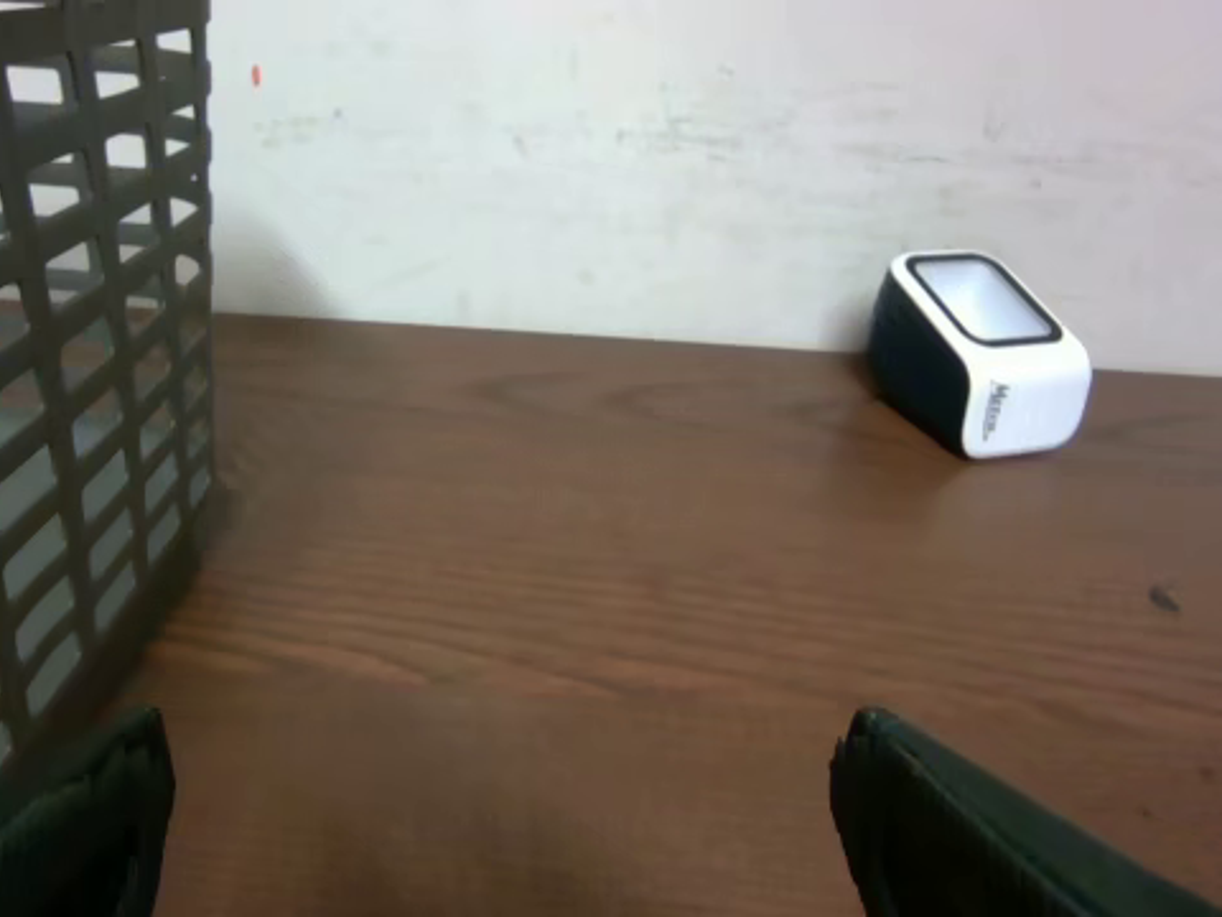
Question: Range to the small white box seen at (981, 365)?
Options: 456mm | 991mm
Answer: 456mm

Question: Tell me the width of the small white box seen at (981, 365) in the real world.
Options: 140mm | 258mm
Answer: 140mm

